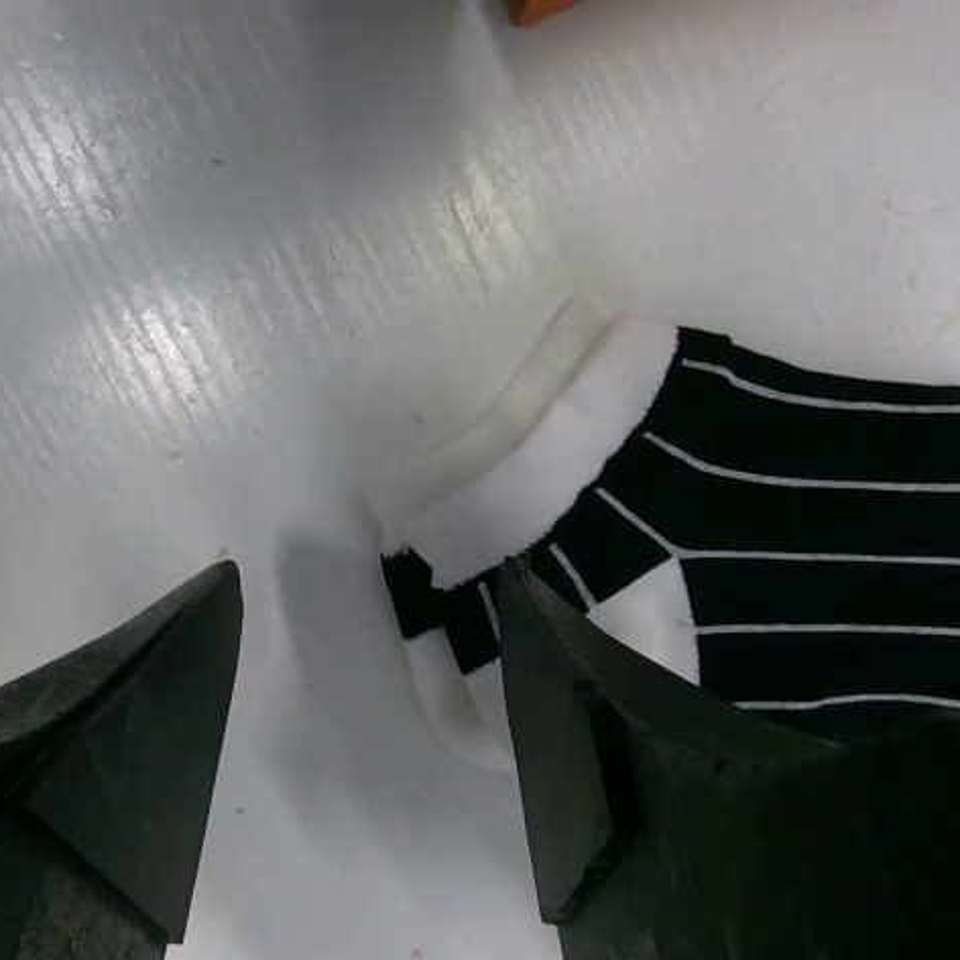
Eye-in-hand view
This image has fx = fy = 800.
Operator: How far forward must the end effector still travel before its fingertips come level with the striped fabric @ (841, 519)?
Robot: 1.7 centimeters
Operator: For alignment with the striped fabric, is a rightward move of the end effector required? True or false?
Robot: true
